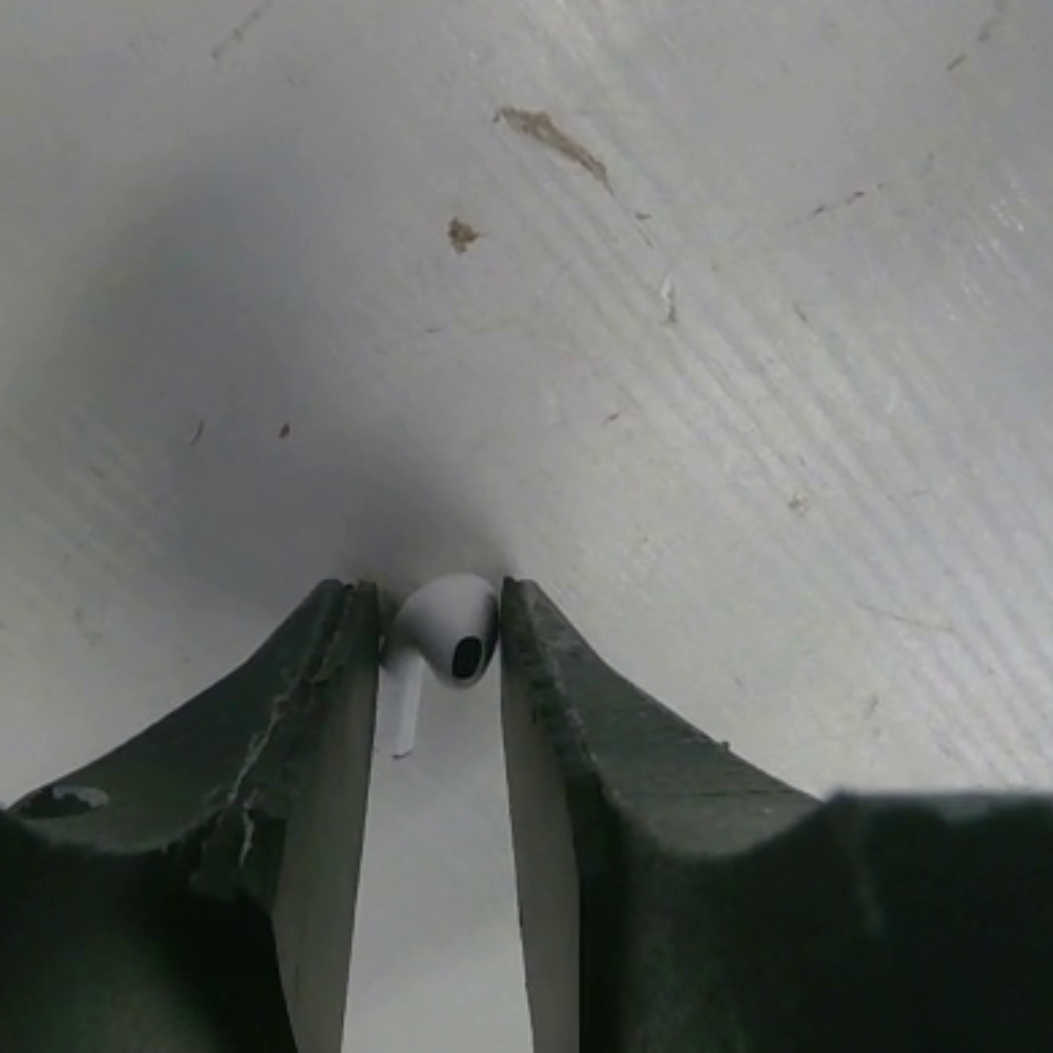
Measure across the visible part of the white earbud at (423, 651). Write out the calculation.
Actual size ≈ 1.4 cm
Endpoints: (393, 622), (463, 689)
Size in pixels = √((463 − 393)² + (689 − 622)²) = 97 px
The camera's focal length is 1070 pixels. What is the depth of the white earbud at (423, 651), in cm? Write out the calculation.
Depth = focal length × actual size ÷ size in pixels = 1070 × 1.4 ÷ 97 = 15.4 cm
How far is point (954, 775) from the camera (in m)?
0.164
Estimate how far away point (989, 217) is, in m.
0.135
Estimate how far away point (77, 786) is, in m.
0.076
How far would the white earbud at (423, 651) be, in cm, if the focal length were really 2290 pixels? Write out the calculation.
Depth = focal length × actual size ÷ size in pixels = 2290 × 1.4 ÷ 97 = 33.1 cm
